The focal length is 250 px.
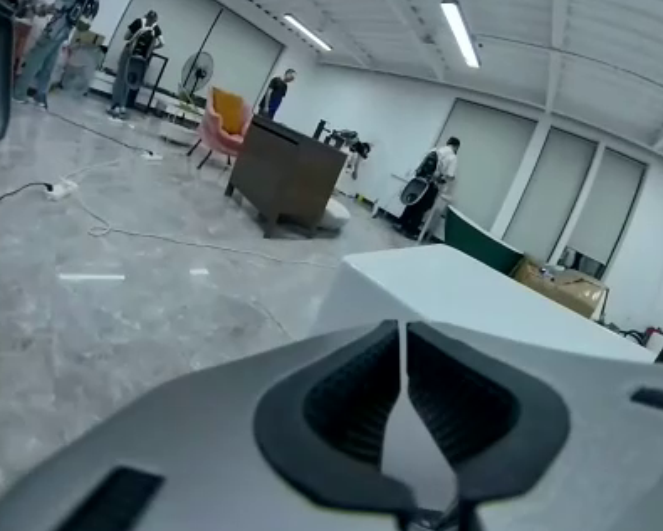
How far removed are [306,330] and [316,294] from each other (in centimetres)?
31.5

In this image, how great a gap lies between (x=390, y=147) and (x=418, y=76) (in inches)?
59.89

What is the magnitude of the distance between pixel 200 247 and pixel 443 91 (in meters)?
4.65

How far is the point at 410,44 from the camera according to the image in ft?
9.75

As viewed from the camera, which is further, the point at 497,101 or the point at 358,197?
the point at 358,197

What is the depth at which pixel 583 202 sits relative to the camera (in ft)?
7.96

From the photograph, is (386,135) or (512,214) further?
(386,135)

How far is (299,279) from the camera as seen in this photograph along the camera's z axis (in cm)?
154.0

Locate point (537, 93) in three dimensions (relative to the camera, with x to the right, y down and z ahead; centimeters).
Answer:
(307.7, -252.6, 236.9)

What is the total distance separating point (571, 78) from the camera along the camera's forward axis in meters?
1.62

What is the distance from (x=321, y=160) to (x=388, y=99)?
149.86 inches

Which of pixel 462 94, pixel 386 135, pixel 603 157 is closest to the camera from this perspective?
pixel 603 157

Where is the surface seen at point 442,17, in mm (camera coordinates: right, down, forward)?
(1225, -3069, 1953)

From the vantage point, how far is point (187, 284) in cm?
111.3

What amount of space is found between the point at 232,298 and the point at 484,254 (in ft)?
10.14

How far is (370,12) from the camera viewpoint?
8.431ft

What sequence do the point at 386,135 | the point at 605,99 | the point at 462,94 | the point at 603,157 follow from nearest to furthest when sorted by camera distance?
the point at 605,99
the point at 603,157
the point at 462,94
the point at 386,135

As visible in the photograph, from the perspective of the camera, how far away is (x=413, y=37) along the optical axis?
96.47 inches

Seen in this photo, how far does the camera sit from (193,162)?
2734 mm

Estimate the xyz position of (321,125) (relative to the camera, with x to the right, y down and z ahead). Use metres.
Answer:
(-0.138, -1.211, 2.022)

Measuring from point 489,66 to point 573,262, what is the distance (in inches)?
132.56

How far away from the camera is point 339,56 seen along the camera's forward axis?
178.50 inches

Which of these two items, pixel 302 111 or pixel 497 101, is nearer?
pixel 497 101
